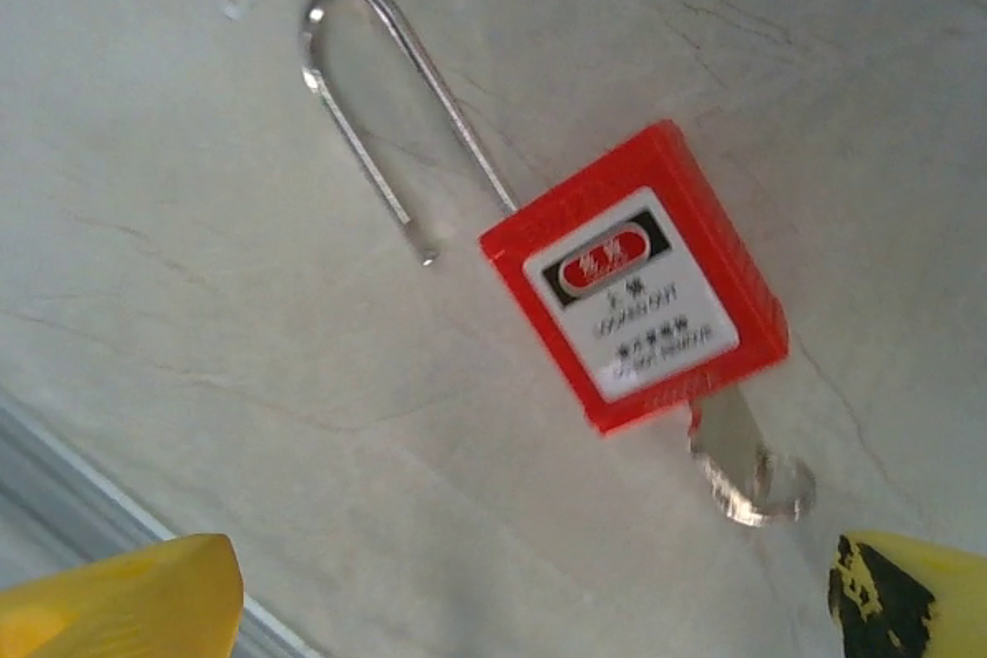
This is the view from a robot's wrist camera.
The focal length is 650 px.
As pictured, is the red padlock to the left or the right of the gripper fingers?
right

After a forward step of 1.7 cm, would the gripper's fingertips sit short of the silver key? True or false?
True

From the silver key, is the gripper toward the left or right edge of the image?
left

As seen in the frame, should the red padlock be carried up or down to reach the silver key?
down

